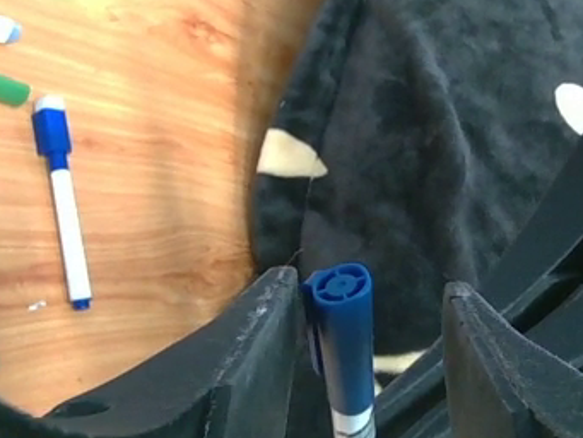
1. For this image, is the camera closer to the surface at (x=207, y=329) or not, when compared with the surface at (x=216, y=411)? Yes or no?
No
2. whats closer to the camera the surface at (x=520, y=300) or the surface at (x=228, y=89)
The surface at (x=520, y=300)
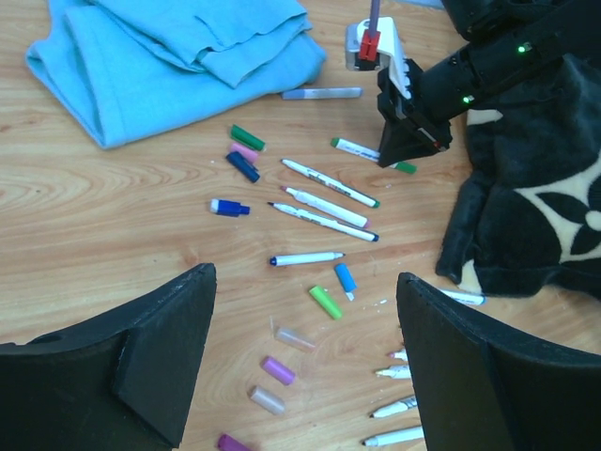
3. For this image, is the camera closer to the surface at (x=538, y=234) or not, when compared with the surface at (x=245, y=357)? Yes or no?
No
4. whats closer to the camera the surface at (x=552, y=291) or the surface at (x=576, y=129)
The surface at (x=576, y=129)
